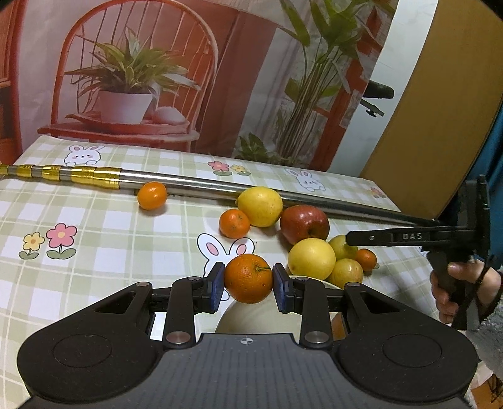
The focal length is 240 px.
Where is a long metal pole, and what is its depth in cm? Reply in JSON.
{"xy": [109, 178], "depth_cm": 27.8}
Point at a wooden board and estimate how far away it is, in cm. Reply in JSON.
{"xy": [430, 144], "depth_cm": 51.9}
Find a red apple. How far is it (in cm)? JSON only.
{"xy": [301, 222], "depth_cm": 29.0}
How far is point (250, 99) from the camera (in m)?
0.58
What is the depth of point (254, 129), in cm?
65.0
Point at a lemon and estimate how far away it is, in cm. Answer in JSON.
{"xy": [261, 203], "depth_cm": 30.1}
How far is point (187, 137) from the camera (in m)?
0.60
